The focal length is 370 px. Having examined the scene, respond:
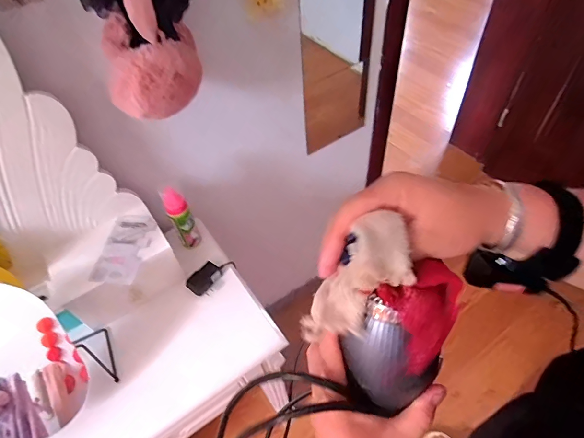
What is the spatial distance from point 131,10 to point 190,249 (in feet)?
1.55

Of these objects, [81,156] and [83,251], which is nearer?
[81,156]

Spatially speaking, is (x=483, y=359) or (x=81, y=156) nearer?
(x=81, y=156)

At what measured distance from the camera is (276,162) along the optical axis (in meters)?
0.93

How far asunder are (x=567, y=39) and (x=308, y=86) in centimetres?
102.4

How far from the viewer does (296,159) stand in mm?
941

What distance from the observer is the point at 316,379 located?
279 mm

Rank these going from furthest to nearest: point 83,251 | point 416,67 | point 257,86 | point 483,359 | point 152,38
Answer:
1. point 416,67
2. point 483,359
3. point 257,86
4. point 83,251
5. point 152,38

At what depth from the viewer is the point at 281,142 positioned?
897mm

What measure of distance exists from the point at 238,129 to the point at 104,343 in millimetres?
505

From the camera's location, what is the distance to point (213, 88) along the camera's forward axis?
74.4cm

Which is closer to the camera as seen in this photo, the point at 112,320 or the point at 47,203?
the point at 47,203

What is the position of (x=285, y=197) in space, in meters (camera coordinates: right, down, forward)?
(-0.017, -0.056, 0.979)

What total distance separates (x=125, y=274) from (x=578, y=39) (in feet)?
3.53

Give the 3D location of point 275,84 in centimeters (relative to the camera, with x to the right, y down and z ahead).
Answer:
(-3.4, -28.7, 79.0)

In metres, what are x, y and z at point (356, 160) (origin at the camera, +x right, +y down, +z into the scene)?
(0.172, -0.156, 0.990)

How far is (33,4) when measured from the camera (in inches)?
19.55

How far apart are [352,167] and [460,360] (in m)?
0.73

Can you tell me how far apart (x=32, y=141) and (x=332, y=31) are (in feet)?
4.48

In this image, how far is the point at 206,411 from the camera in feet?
2.28

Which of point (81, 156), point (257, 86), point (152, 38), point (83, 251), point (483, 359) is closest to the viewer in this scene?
point (152, 38)

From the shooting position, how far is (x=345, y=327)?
26.0 centimetres

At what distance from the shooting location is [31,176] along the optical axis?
580 mm
